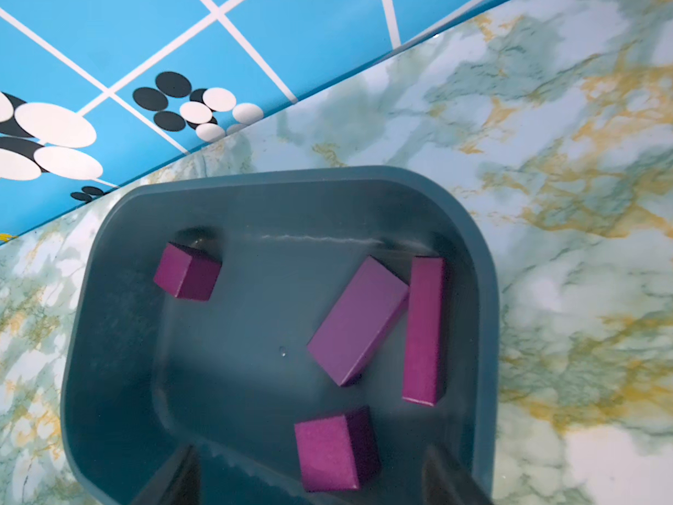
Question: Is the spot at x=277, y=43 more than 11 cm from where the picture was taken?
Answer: yes

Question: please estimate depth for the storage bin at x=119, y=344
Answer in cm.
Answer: It's roughly 24.0 cm from the lens.

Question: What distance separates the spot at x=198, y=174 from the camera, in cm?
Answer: The spot at x=198, y=174 sits about 28.6 cm away.

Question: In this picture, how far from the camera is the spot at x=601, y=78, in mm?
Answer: Estimated at 184 mm.

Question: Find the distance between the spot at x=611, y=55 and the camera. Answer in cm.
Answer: 18.5 cm from the camera.

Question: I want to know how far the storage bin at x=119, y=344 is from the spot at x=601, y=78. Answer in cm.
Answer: About 30.8 cm apart.

